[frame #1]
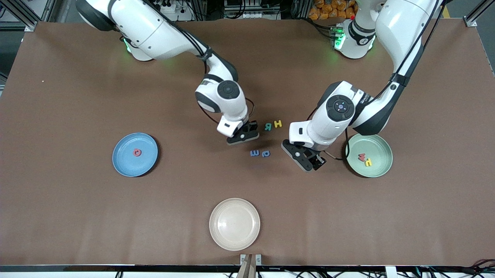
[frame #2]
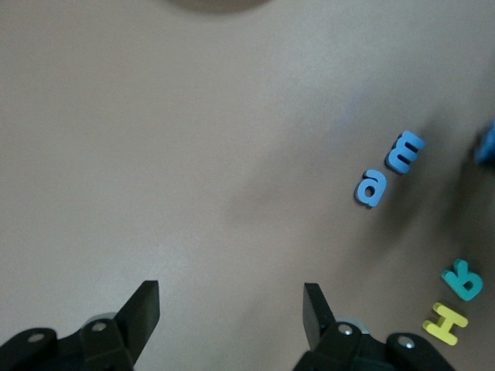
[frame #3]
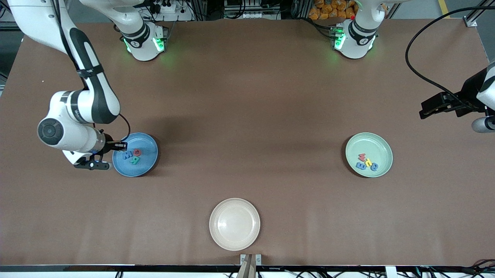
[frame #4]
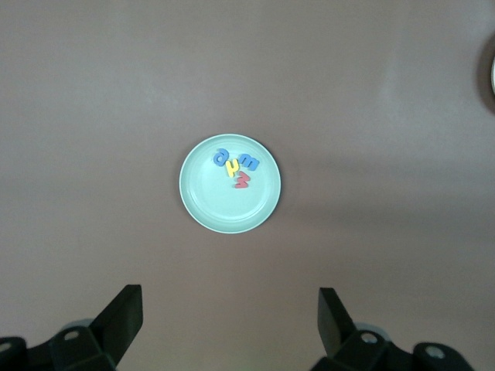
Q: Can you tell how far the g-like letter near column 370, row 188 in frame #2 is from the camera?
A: 29.4 centimeters, roughly.
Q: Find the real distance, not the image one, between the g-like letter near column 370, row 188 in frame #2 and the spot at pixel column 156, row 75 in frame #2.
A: About 24.0 centimeters, straight-line.
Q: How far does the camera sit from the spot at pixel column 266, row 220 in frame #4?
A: 62.9 centimeters.
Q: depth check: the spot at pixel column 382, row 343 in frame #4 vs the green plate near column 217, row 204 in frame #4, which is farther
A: My answer is the green plate near column 217, row 204 in frame #4.
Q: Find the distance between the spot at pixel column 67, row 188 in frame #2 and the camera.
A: About 30.0 centimeters from the camera.
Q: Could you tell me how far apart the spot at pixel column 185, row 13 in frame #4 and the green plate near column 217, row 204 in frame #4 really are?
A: It's about 36.8 centimeters.
